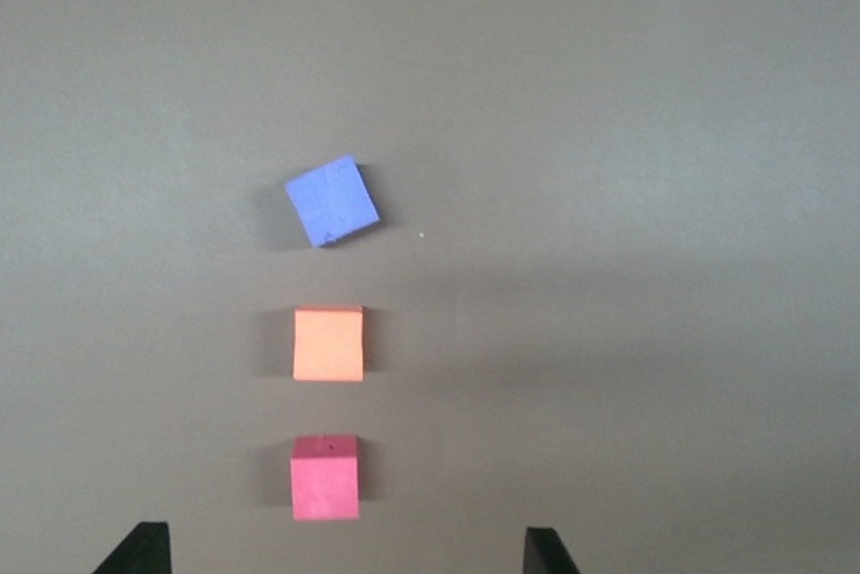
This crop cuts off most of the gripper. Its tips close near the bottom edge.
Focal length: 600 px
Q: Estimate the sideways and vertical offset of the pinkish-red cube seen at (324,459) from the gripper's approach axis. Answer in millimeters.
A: 46 mm left, then 84 mm down.
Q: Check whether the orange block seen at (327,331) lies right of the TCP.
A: Nope.
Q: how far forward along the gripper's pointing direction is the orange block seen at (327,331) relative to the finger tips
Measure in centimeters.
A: 36.1 cm.
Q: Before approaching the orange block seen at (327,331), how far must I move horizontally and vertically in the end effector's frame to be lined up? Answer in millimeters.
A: 41 mm left, then 33 mm up.
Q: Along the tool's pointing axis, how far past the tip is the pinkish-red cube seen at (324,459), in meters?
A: 0.372 m.
